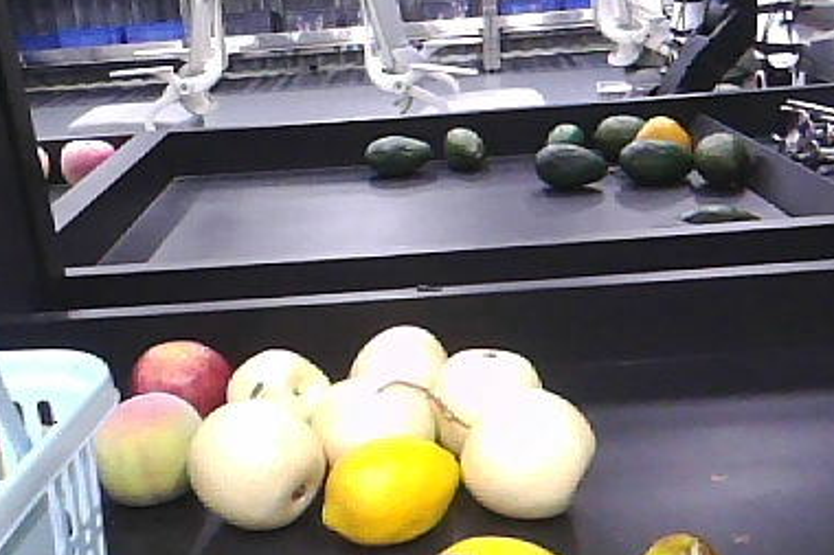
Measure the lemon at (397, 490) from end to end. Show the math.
True span ≈ 8.0 cm
Endpoints: (325, 490), (455, 490)
Apparent span = 455 - 325 = 130 px
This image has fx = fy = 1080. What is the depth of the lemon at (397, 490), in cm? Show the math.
Distance = focal length * true span / apparent span = 1080 * 8.0 / 130 = 66.5 cm
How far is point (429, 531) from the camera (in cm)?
67.7
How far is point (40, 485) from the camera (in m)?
0.468
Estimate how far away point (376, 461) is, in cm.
65.4
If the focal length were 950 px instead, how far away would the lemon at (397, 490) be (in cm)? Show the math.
Distance = focal length * true span / apparent span = 950 * 8.0 / 130 = 58.5 cm
